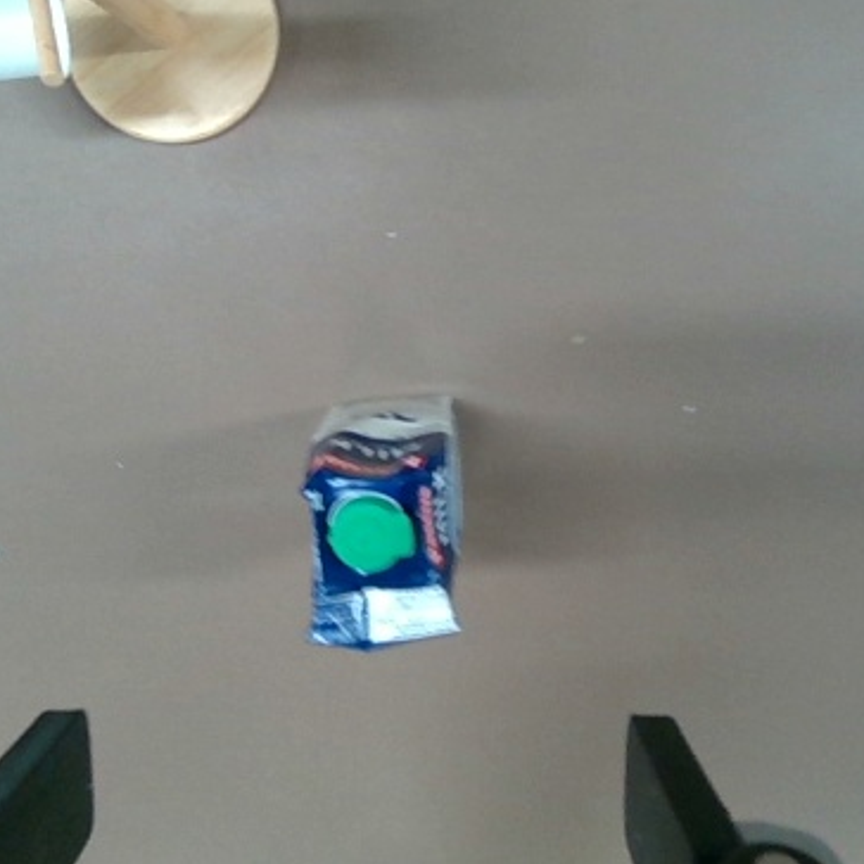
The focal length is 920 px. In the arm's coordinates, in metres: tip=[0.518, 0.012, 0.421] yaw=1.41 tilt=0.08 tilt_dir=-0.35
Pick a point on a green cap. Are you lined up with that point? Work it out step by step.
Green cap: pixel (369, 525)
Going straight down, the gripper lands at: (400, 473)
Gap right in the image ≈ -0.013 m
Gap up in the image ≈ -0.017 m
Image right, in the arm's axes = (cos(yaw), sin(yaw)) = (cos(1.41), sin(1.41)) = (0.160, 0.987)
Image up, in the arm's axes = (-sin(yaw), cos(yaw)) = (-0.987, 0.160)
Move = gap right × image right + gap up × image up = -0.013 × (0.160, 0.987) + (-0.017) × (-0.987, 0.160) = (0.015, -0.016) m
Goal = tip + move = (0.518, 0.012) + (0.015, -0.016) = (0.533, -0.004) m
Distance to move = √(0.015² + (-0.016)²) = 0.022 m
Lined up (within 0.02 m)? 0.022 ≥ 0.02, so no
